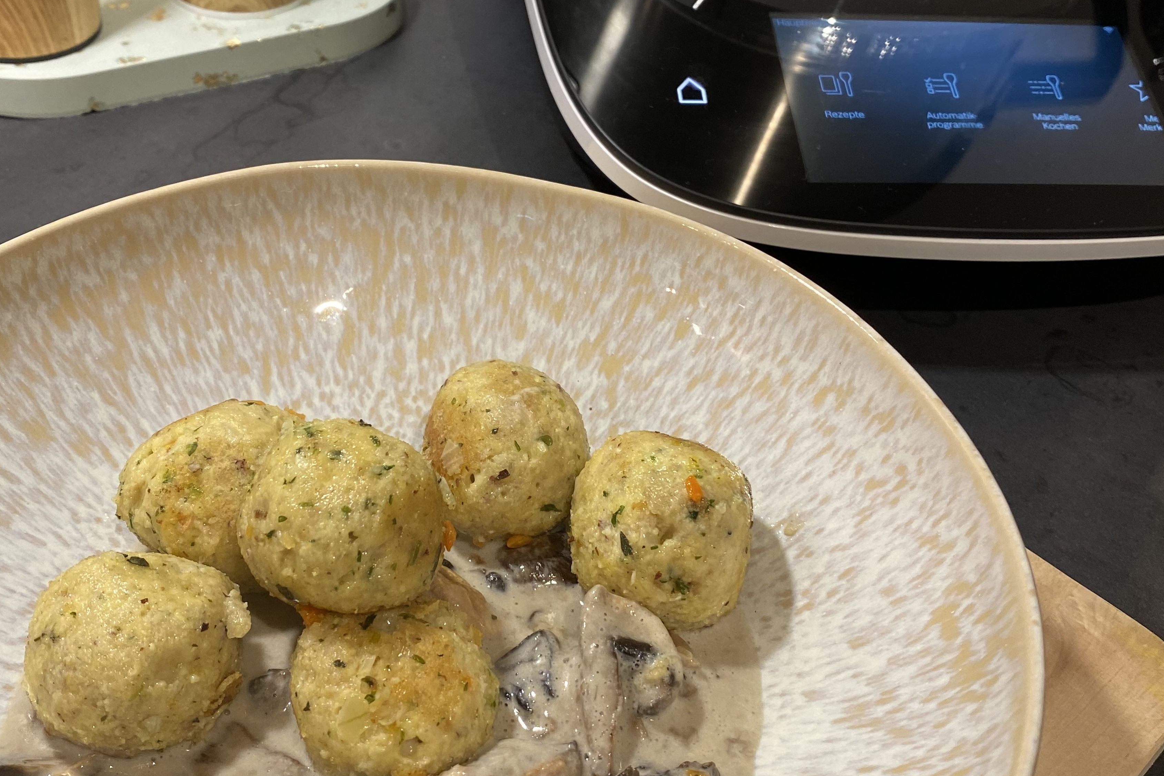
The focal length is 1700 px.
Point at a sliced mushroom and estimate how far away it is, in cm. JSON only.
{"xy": [600, 688], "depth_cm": 34.9}
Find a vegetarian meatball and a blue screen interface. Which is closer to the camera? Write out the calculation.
Vegetarian meatball: at (135, 651), depth ≈ 32.6 cm
Blue screen interface: at (970, 105), depth ≈ 46.7 cm
Compare the depths: 32.6 < 46.7
Closer: vegetarian meatball
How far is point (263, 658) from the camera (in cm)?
36.4
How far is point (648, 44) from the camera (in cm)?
47.0
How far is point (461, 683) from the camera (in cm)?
33.9
